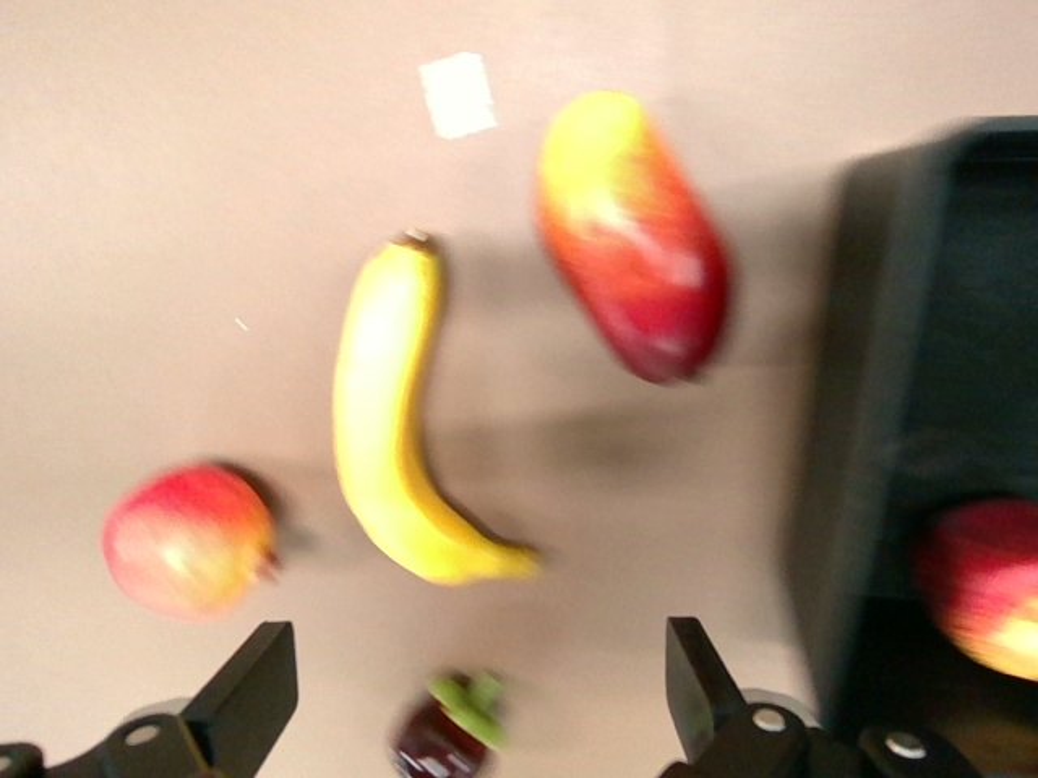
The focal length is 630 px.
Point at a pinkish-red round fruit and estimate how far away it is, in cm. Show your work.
Position in the image: (187, 540)
Edges: (144, 484), (238, 602)
Size in pixels = √((238 − 144)² + (602 − 484)²) = 151 px
Real size ≈ 7.9 cm
Depth = focal length × real size ÷ size in pixels = 630 × 7.9 ÷ 151 = 33.0 cm
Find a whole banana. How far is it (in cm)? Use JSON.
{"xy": [391, 440], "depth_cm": 30.6}
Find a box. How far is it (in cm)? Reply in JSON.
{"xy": [925, 324], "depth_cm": 28.1}
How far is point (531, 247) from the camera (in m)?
0.296
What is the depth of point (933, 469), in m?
0.304
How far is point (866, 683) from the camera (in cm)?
28.3
